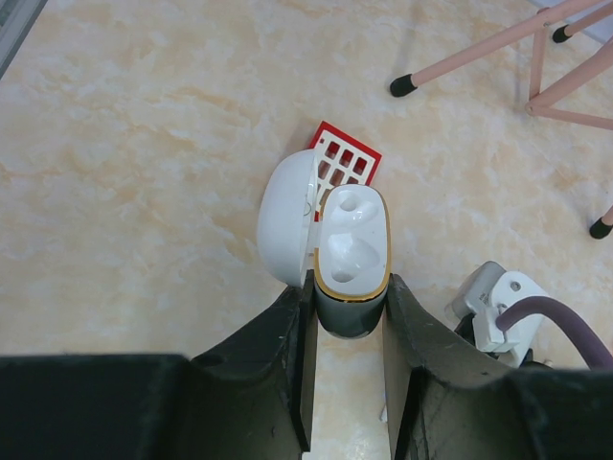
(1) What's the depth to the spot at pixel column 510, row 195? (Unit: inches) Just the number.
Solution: 18
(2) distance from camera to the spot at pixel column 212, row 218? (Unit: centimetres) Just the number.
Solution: 36
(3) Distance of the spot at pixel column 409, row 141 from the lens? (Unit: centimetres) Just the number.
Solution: 43
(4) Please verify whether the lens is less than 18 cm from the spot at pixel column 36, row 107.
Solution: No
